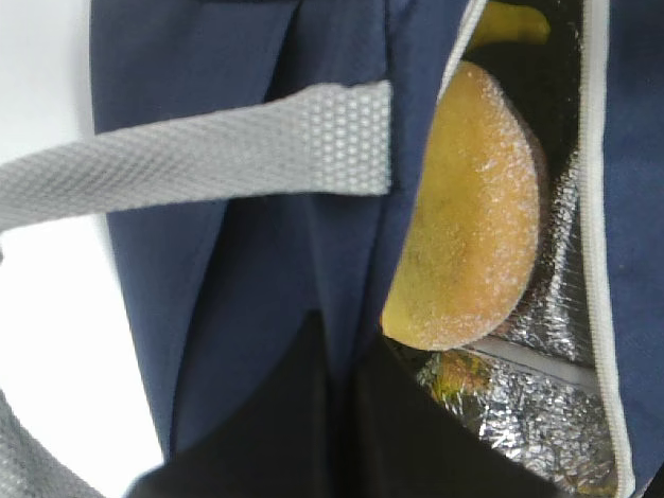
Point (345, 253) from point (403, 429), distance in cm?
4 cm
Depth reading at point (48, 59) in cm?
24 cm
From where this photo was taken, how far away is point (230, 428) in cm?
7 cm
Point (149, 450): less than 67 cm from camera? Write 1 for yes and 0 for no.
1
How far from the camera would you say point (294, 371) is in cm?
9 cm
